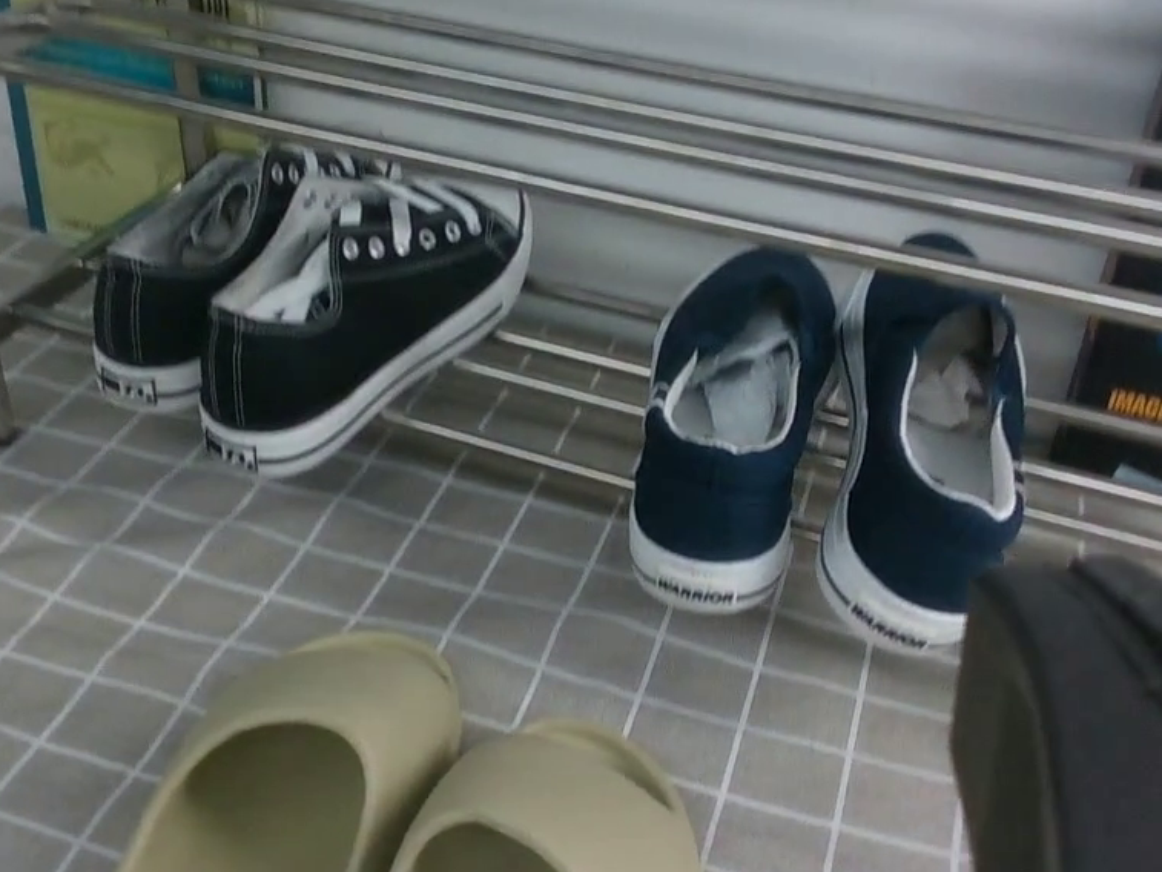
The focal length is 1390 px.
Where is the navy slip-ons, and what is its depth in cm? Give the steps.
Location: (714, 482)
Edge pixels: (645, 409), (804, 447)
Size in pixels = √((804 − 645)² + (447 − 409)²) = 163 px
Real size ≈ 6.7 cm
Depth = focal length × real size / size in pixels = 1390 × 6.7 / 163 = 57.1 cm
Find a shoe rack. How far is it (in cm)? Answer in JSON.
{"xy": [600, 189], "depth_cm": 61.4}
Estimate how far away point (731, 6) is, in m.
0.789
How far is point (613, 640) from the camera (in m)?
0.669
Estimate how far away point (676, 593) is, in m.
0.585
